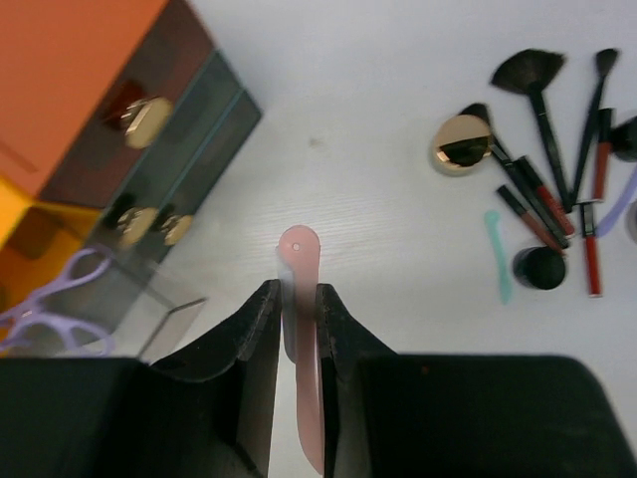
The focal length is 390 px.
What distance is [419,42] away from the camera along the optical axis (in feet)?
1.486

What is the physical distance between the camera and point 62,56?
24.5cm

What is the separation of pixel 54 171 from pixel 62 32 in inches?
3.53

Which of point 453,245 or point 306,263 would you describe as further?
point 453,245

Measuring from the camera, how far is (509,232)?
1.425 ft

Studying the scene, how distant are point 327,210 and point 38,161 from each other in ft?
0.942

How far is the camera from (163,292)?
0.475m

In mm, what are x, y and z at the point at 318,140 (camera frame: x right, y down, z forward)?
(5, -124, 461)

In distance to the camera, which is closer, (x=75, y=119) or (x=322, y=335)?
(x=322, y=335)

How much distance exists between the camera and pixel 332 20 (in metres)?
0.465

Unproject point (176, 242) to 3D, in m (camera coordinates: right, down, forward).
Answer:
(-0.169, -0.003, 0.476)

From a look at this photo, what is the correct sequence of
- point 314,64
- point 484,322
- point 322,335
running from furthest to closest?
1. point 314,64
2. point 484,322
3. point 322,335

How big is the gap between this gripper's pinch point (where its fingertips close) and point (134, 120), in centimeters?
19.4

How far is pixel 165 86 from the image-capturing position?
0.912ft

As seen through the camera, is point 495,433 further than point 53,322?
No

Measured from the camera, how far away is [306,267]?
14.6 cm

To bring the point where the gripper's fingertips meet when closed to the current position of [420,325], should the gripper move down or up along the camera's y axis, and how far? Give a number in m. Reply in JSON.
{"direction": "down", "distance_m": 0.074}

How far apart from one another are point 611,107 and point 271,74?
1.277ft

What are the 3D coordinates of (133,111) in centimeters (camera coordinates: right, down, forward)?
(-12.2, -9.1, 26.1)

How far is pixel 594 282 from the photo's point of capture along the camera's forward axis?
0.415m

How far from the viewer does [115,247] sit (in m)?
0.353

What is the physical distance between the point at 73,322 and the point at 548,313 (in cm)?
46.8

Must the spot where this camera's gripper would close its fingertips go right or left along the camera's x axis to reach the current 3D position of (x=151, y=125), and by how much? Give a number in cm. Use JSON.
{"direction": "left", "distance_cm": 10.8}

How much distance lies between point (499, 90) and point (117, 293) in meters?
0.485

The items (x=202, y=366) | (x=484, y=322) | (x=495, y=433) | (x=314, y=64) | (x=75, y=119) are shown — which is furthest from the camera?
(x=314, y=64)

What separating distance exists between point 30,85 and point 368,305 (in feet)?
1.183

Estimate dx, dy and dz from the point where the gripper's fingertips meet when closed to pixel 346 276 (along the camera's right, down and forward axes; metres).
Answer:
(0.043, 0.019, 0.303)
